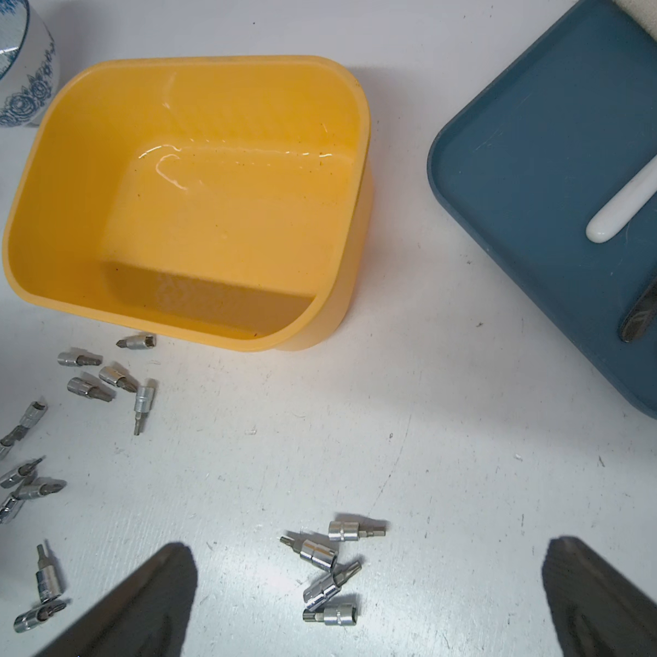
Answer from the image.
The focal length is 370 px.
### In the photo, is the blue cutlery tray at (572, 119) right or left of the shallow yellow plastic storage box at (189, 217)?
right

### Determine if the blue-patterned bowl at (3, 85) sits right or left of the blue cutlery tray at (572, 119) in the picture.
left

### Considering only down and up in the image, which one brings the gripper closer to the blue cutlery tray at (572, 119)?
up

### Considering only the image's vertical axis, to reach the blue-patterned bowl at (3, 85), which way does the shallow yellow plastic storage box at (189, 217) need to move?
up

